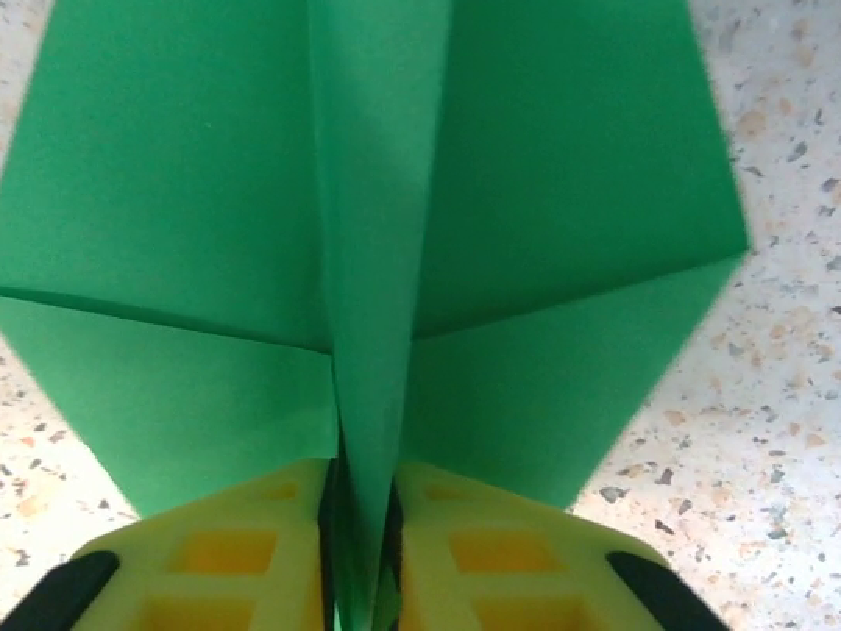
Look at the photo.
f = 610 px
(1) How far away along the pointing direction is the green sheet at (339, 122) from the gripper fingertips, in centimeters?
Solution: 2.1 cm.
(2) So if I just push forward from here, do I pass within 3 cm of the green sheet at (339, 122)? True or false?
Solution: False.
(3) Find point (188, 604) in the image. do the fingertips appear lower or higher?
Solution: Higher.
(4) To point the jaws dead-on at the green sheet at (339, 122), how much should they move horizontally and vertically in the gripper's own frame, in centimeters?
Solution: Left 0.3 cm, up 5.1 cm.
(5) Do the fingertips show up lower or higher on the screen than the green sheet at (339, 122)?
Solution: Lower.
